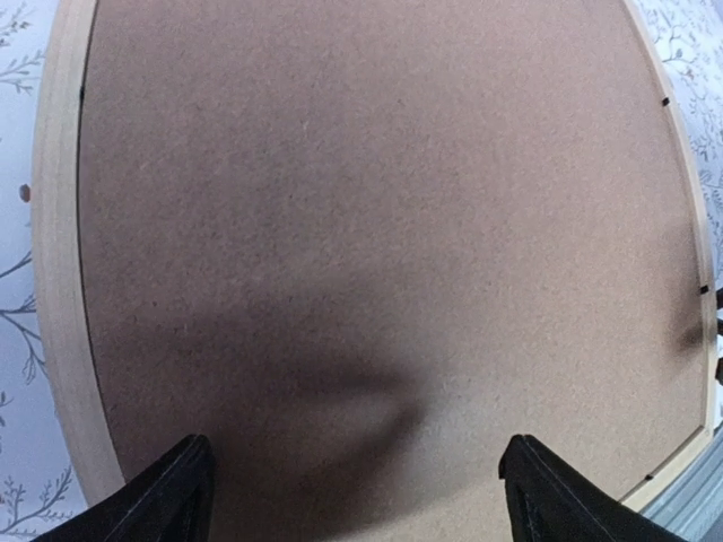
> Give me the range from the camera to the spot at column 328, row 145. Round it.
I'd estimate 12cm.
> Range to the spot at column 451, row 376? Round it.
That's 13cm.
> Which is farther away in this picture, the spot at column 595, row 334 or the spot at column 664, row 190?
The spot at column 664, row 190 is further away.
